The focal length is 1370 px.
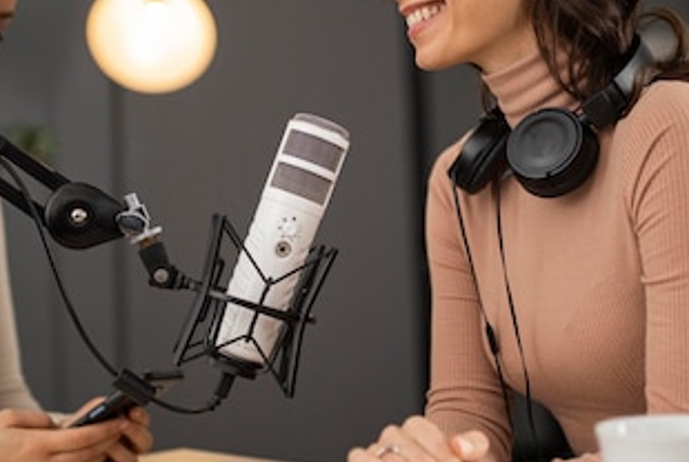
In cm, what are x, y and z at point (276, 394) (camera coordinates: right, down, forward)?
(-18, 42, 357)

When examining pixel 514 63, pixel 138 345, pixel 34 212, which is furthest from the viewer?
pixel 138 345

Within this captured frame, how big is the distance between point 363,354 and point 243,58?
876 millimetres

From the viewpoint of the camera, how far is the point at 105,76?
3.49 meters

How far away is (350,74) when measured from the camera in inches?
149

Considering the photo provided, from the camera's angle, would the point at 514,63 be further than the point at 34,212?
Yes

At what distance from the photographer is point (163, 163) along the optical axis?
3438 millimetres

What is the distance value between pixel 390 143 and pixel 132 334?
96 centimetres

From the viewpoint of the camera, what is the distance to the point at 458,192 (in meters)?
1.59

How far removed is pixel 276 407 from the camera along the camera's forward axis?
355 cm

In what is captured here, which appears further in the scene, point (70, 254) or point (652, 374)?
point (70, 254)

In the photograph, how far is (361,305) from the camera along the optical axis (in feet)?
12.4

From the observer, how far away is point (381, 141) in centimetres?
385

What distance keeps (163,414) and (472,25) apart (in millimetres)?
2132

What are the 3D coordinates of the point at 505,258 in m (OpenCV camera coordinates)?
(0.18, 0.03, 1.51)

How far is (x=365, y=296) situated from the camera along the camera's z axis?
3.80m

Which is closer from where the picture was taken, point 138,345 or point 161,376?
point 161,376

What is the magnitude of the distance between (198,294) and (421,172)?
280 cm

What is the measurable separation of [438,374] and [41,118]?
7.64 ft

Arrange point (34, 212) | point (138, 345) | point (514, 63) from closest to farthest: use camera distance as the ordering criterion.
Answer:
1. point (34, 212)
2. point (514, 63)
3. point (138, 345)

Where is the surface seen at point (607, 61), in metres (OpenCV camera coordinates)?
(0.29, -0.19, 1.51)

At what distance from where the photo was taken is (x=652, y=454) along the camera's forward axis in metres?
0.87

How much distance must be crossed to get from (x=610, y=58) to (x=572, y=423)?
1.32ft
